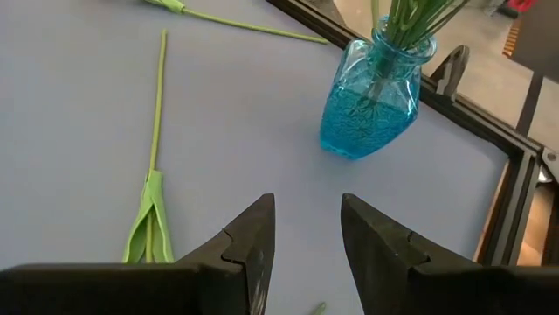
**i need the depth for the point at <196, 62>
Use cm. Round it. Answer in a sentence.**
Relative to the camera, the point at <196, 62> sits at a depth of 32 cm.

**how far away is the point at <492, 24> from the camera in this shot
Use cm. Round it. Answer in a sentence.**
The point at <492, 24> has a depth from the camera of 212 cm.

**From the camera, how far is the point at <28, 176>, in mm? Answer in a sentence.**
The estimated depth of the point at <28, 176> from the camera is 227 mm.

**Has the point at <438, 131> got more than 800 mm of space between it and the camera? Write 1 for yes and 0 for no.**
0

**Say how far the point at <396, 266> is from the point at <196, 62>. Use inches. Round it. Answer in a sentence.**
The straight-line distance between the point at <396, 266> and the point at <196, 62> is 13 in.

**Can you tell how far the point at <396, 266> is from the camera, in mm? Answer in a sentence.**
The point at <396, 266> lies at roughly 63 mm from the camera.

